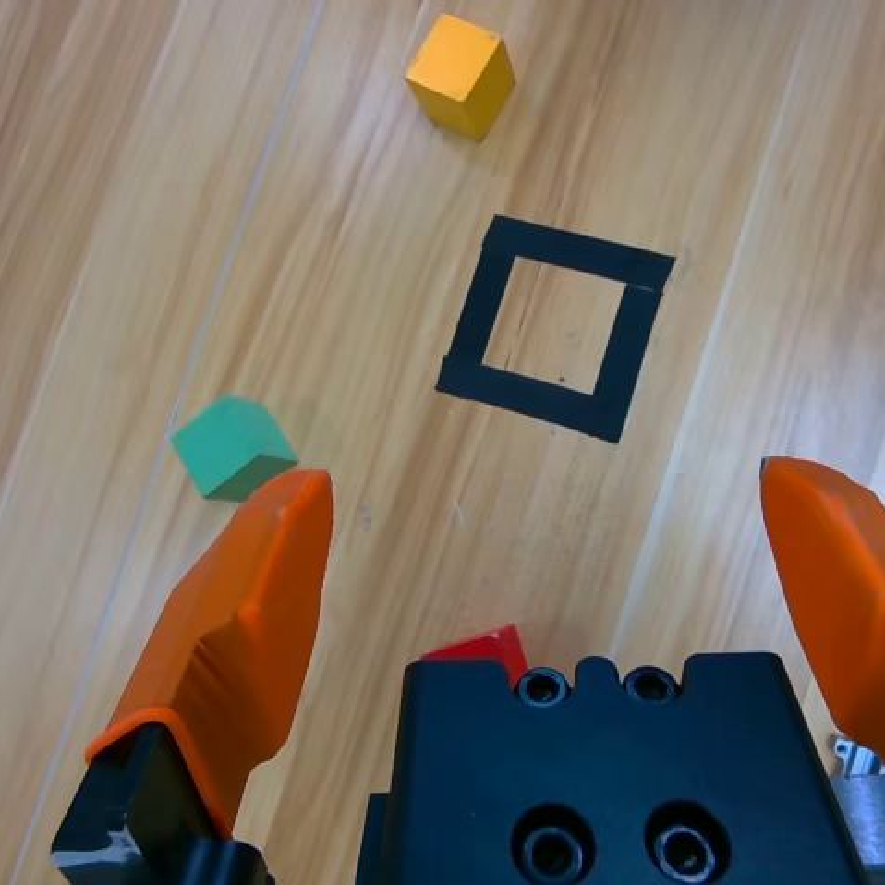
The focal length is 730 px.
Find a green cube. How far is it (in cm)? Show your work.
Location: (231, 448)
Edge pixels: (193, 476), (275, 419)
Apparent size = √((275 − 193)² + (476 − 419)²) = 100 px
Actual size ≈ 5.4 cm
Depth = focal length × actual size ÷ apparent size = 730 × 5.4 ÷ 100 = 39.4 cm
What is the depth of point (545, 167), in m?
0.397
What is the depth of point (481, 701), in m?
0.077
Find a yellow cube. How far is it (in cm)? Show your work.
Location: (460, 78)
Edge pixels: (418, 54), (506, 98)
Apparent size = √((506 − 418)² + (98 − 54)²) = 98 px
Actual size ≈ 5.2 cm
Depth = focal length × actual size ÷ apparent size = 730 × 5.2 ÷ 98 = 38.7 cm
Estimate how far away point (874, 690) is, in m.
0.100
